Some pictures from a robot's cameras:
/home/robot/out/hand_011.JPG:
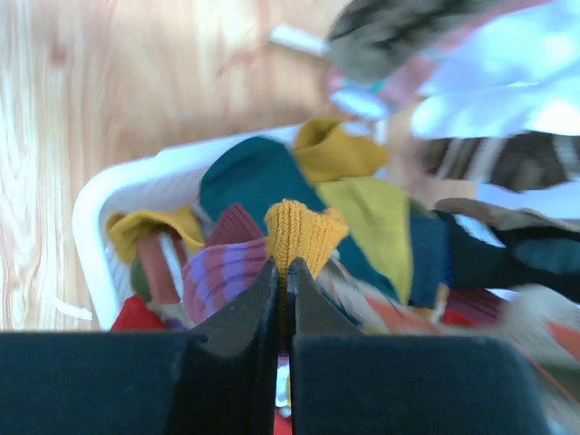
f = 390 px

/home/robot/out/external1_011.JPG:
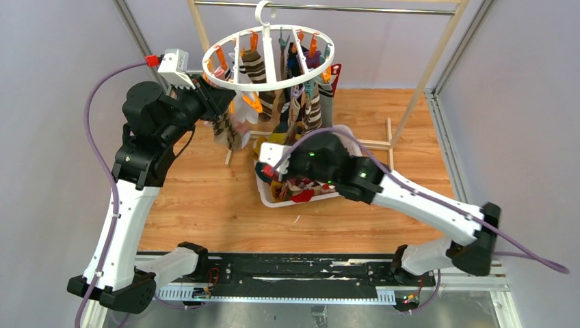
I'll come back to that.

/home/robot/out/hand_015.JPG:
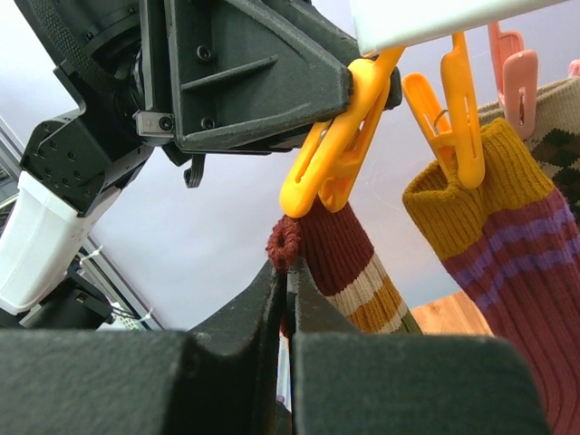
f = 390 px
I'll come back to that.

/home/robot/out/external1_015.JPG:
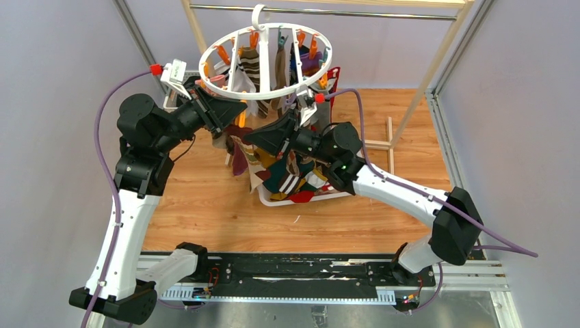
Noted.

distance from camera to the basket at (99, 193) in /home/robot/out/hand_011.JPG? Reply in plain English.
The z-distance from the camera to the basket at (99, 193) in /home/robot/out/hand_011.JPG is 0.243m.
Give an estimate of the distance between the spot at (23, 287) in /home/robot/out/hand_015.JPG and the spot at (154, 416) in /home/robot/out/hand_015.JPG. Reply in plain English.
The vector from the spot at (23, 287) in /home/robot/out/hand_015.JPG to the spot at (154, 416) in /home/robot/out/hand_015.JPG has a length of 0.408m.
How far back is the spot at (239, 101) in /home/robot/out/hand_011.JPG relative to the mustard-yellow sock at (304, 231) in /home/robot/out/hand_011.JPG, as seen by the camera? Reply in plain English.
The extra depth of the spot at (239, 101) in /home/robot/out/hand_011.JPG over the mustard-yellow sock at (304, 231) in /home/robot/out/hand_011.JPG is 0.265m.
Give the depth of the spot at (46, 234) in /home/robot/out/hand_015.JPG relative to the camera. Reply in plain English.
The camera's distance to the spot at (46, 234) in /home/robot/out/hand_015.JPG comes out to 0.321m.
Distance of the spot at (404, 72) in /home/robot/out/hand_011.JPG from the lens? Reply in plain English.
The spot at (404, 72) in /home/robot/out/hand_011.JPG appears at a camera distance of 0.335m.
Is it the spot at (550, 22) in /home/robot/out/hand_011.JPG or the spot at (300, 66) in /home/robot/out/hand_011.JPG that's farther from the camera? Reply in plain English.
Of the spot at (550, 22) in /home/robot/out/hand_011.JPG and the spot at (300, 66) in /home/robot/out/hand_011.JPG, the more distant from the viewpoint is the spot at (300, 66) in /home/robot/out/hand_011.JPG.
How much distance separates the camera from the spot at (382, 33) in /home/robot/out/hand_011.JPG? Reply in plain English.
The z-distance from the camera to the spot at (382, 33) in /home/robot/out/hand_011.JPG is 0.286m.
